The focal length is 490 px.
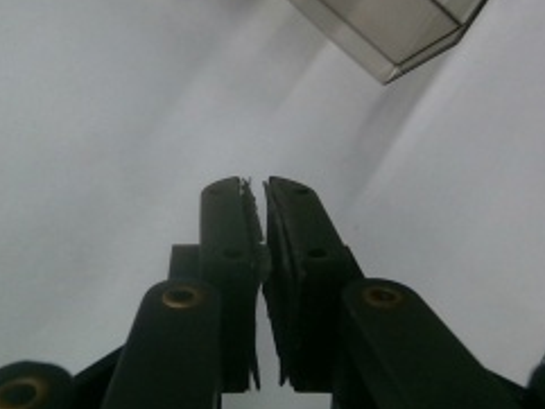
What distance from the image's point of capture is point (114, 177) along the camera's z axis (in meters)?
0.149

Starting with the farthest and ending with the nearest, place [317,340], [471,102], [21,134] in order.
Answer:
[471,102], [21,134], [317,340]

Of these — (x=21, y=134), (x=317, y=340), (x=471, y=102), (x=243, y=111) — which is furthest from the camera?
(x=471, y=102)

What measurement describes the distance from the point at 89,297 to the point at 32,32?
0.086 m

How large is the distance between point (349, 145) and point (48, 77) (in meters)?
0.102

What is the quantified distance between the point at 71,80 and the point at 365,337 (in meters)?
0.125

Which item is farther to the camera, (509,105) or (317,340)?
(509,105)

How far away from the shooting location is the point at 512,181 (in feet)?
0.619

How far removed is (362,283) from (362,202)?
9.6 centimetres

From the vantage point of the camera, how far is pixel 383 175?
0.573 ft

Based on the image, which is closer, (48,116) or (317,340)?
(317,340)

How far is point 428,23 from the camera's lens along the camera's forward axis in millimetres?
119

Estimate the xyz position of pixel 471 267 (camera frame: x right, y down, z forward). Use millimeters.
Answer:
(68, 22, 180)

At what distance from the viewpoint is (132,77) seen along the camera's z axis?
15.4cm

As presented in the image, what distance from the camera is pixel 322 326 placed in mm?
81

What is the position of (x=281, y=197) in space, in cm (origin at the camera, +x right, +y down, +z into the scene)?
(0.1, -0.1, 10.0)

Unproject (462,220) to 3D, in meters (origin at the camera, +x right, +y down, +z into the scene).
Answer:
(0.065, 0.005, 0.181)

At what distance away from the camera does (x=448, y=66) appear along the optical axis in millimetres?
187

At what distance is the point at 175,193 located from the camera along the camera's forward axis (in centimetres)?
15.4

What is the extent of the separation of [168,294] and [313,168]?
0.338ft

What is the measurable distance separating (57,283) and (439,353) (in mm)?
116

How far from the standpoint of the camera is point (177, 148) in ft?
0.512

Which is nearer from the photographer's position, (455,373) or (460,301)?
(455,373)
